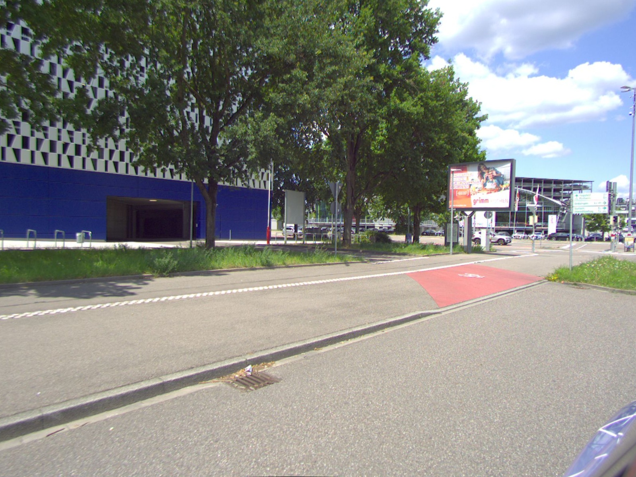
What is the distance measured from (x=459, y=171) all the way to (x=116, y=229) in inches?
1135

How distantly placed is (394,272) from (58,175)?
71.7ft

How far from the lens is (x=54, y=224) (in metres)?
23.5

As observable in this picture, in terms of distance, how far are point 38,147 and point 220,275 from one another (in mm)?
19898

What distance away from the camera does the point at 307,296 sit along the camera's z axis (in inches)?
324

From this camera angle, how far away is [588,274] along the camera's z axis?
13.4 metres

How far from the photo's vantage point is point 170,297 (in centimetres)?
741

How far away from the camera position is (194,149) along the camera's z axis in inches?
660

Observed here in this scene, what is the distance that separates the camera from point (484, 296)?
9.80 meters

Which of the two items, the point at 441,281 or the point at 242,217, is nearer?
the point at 441,281

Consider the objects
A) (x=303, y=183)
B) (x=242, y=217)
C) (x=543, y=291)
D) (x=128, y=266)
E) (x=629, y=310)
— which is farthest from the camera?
(x=303, y=183)

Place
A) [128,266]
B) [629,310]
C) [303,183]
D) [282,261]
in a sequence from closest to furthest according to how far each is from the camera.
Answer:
[629,310] → [128,266] → [282,261] → [303,183]

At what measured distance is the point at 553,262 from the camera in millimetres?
19024

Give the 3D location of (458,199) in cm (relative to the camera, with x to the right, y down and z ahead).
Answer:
(856, -228, 2470)

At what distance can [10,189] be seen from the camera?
21.7 m

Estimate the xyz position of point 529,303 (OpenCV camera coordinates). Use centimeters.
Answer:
(462, 138, 899)

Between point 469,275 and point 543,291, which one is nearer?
point 543,291

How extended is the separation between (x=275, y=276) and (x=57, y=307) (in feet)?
18.1

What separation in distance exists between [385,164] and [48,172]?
21.3 meters

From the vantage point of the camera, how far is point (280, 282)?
9855 millimetres

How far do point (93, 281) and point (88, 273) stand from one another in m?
0.37

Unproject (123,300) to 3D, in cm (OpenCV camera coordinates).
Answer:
(-356, 109, 701)

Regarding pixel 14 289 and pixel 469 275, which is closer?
pixel 14 289
